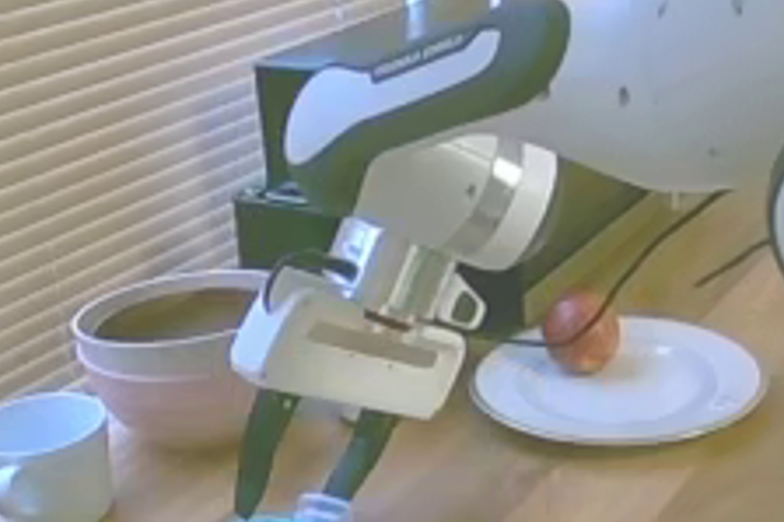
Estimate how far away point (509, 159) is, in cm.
85.3
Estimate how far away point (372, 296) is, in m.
0.947
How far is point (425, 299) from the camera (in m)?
0.962
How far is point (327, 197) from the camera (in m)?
0.825
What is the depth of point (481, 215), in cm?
85.2
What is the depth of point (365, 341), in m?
0.980
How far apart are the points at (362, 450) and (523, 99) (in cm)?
40.0
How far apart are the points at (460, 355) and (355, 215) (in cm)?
22.6
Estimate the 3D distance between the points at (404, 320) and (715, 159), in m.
0.352
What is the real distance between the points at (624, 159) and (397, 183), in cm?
17.2
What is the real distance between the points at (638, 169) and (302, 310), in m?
0.295
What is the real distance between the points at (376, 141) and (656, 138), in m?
0.178
